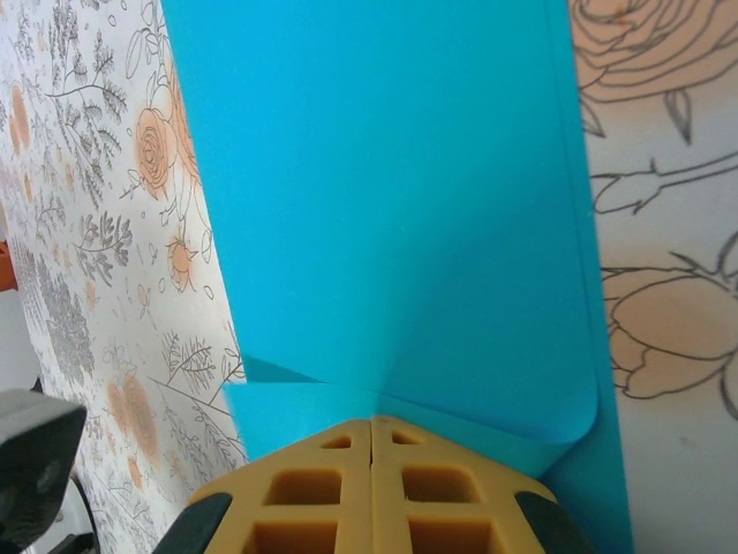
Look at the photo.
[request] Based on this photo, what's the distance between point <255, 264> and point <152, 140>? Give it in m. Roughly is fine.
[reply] 0.07
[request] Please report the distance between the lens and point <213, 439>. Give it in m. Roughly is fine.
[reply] 0.16
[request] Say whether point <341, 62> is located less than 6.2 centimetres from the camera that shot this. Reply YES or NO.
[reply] NO
